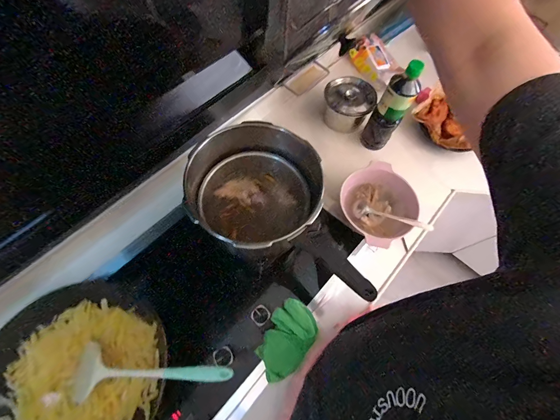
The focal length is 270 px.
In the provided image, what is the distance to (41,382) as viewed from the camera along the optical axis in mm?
454

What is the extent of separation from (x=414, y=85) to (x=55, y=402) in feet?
3.097

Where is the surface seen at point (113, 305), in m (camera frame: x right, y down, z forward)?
(-0.318, 0.183, 0.508)

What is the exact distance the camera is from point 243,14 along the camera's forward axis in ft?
2.047

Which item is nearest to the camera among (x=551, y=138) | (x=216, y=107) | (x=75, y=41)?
(x=551, y=138)

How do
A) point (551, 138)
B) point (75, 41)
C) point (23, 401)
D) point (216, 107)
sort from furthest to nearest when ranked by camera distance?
1. point (216, 107)
2. point (75, 41)
3. point (23, 401)
4. point (551, 138)

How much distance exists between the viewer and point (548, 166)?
248 mm

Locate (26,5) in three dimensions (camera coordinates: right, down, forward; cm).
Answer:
(-51.5, -41.5, 54.0)

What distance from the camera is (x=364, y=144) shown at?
80.7 cm

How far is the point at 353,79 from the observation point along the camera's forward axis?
0.796 m

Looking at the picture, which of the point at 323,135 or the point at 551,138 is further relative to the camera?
the point at 323,135

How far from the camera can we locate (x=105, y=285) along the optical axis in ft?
1.699

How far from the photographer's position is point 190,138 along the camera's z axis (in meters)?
0.815

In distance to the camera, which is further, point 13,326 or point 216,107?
point 216,107

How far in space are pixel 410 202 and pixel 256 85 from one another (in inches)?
20.67

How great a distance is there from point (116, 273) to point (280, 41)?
2.160ft

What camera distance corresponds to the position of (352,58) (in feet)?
3.085

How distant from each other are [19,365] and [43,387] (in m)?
0.057

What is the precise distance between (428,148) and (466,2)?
0.529 metres

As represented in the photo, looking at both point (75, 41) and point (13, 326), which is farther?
point (75, 41)

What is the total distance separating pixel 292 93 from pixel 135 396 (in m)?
0.819

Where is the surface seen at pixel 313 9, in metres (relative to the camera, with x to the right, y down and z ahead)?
(0.077, -0.466, 0.617)

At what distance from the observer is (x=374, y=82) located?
2.835ft
